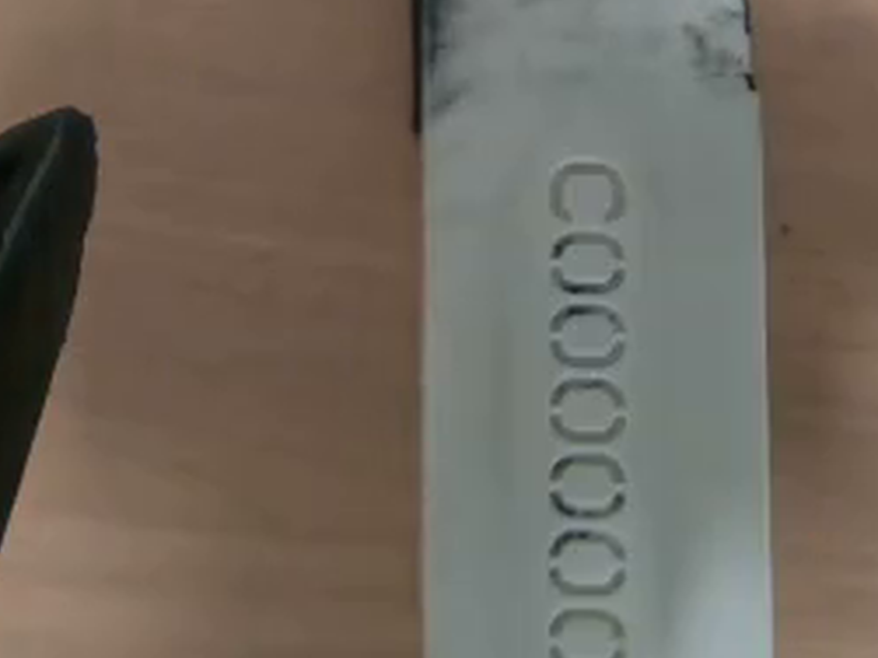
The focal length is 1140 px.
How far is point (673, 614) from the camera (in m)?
0.127
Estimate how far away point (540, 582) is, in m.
0.129
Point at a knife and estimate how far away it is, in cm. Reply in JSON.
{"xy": [596, 390], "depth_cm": 13.4}
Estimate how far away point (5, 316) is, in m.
0.096
